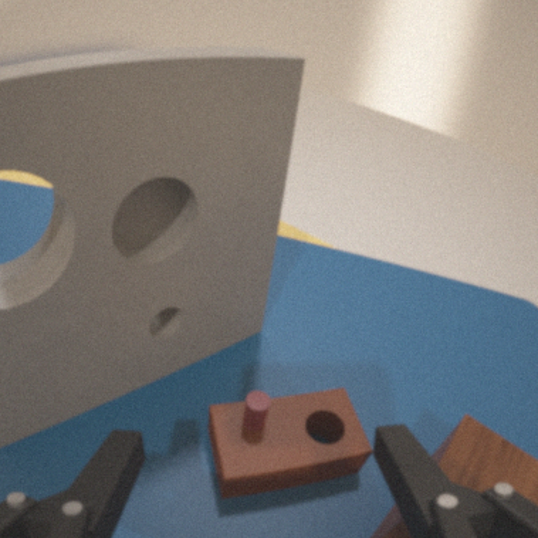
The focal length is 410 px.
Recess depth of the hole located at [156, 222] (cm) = 1.3
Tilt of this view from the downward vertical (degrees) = 54
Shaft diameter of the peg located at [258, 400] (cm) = 0.9
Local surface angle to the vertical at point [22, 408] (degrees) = 0
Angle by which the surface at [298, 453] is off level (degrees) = 0
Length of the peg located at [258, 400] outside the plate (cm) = 1.5
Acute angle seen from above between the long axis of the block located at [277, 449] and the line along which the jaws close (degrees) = 12
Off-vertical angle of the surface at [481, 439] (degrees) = 90
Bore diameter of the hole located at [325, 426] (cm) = 1.7
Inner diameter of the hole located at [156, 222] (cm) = 3.5
